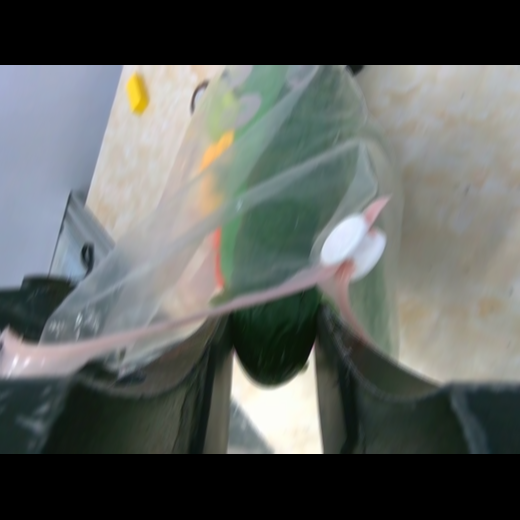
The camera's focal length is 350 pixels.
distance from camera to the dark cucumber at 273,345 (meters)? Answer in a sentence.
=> The distance between the lens and the dark cucumber at 273,345 is 0.127 m.
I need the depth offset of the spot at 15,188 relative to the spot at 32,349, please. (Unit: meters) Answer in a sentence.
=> Relative to the spot at 32,349, the spot at 15,188 is further back by 0.507 m.
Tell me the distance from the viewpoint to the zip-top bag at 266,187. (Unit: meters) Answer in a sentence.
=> The estimated depth of the zip-top bag at 266,187 from the camera is 0.130 m.
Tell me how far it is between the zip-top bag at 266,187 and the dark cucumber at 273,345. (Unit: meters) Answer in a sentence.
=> The 3D distance between the zip-top bag at 266,187 and the dark cucumber at 273,345 comes to 0.058 m.
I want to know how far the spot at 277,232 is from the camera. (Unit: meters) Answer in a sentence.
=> Looking through the camera, the spot at 277,232 is about 0.131 m away.
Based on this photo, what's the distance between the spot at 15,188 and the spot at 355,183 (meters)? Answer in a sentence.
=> The straight-line distance between the spot at 15,188 and the spot at 355,183 is 0.654 m.
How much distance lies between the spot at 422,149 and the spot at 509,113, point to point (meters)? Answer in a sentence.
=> The distance of the spot at 422,149 from the spot at 509,113 is about 0.052 m.
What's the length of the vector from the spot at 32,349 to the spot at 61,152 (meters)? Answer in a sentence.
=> The spot at 61,152 lies at a distance from the spot at 32,349 of about 0.620 m.
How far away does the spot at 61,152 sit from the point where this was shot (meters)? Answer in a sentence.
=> The spot at 61,152 lies at roughly 0.622 m from the camera.
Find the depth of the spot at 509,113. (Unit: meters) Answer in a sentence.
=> Along the camera's viewing axis, the spot at 509,113 is 0.196 m out.
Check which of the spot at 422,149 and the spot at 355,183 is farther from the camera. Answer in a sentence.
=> Checking the spot at 422,149 against the spot at 355,183, the farther from the camera turns out to be the spot at 422,149.
